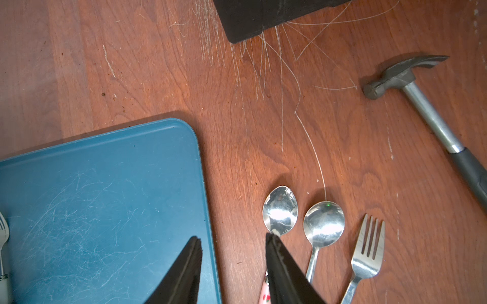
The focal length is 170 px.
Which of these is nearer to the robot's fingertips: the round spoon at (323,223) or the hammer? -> round spoon
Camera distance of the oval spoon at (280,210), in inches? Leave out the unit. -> 6.9
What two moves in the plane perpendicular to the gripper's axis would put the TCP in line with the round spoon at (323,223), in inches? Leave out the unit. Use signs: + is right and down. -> 3.3, 1.9
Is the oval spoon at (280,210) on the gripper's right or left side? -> right
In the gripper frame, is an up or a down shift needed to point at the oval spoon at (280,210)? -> down
